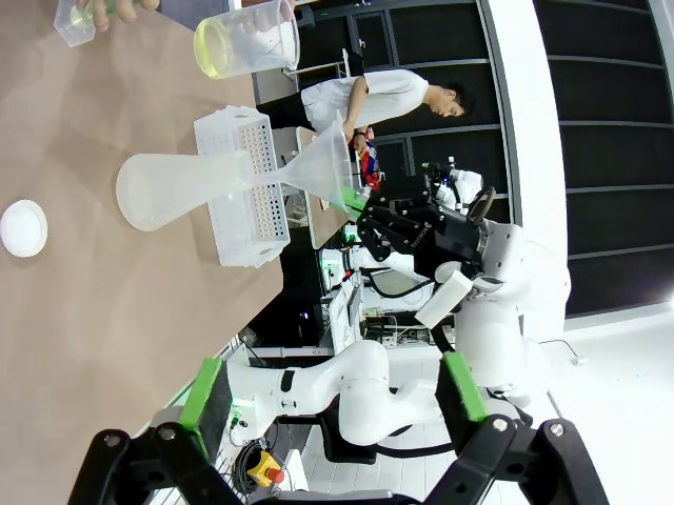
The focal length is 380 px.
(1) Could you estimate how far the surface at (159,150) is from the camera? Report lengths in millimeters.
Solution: roughly 511 millimeters
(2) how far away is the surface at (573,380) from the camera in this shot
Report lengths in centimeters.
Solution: roughly 342.6 centimeters
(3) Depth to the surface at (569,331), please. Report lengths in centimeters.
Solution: roughly 439.4 centimeters
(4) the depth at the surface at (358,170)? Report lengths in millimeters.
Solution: roughly 3852 millimeters
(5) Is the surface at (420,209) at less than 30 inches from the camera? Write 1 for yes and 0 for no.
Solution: 1
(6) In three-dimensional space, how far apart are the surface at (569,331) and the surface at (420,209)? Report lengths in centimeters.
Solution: roughly 510.5 centimeters
